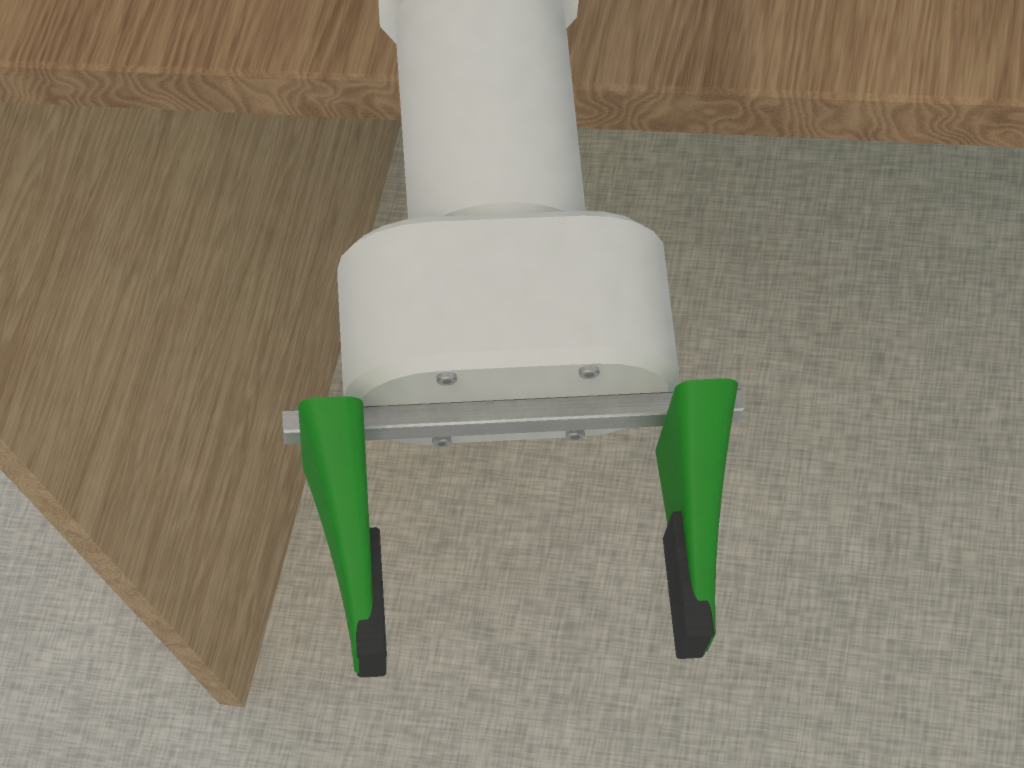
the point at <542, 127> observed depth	54.0 cm.
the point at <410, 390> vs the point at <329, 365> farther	The point at <329, 365>.
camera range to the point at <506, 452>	162.2 cm.
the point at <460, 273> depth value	51.5 cm.
